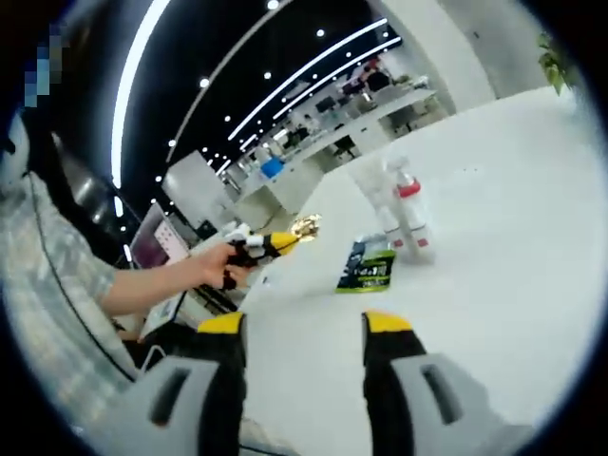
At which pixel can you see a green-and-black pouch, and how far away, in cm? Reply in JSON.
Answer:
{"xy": [366, 266], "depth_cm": 38.0}

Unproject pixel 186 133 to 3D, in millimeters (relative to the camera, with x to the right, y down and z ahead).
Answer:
(-2623, -2067, 3528)

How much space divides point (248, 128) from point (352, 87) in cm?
303.2

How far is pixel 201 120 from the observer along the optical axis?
351.9 centimetres

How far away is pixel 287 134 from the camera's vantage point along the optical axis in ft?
17.362

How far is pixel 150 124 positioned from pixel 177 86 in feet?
2.658

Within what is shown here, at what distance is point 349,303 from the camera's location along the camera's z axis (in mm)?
338

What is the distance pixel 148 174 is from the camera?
134.65 inches

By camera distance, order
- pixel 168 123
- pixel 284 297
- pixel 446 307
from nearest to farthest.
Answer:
pixel 446 307 → pixel 284 297 → pixel 168 123

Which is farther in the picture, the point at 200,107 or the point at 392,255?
the point at 200,107

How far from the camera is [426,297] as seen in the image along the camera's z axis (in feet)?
0.801

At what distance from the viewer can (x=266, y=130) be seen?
521.0 cm

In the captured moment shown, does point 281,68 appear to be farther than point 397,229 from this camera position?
Yes

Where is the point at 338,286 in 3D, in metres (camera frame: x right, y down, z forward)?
(0.070, 0.122, 0.387)

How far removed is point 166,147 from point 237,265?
14.304 ft

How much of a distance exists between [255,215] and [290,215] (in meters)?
0.813

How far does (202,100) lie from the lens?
289.6 cm

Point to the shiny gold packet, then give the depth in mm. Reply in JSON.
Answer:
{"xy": [306, 225], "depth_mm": 347}

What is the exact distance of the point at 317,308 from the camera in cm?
37.8

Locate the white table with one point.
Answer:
[494,285]

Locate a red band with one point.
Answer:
(408, 191)
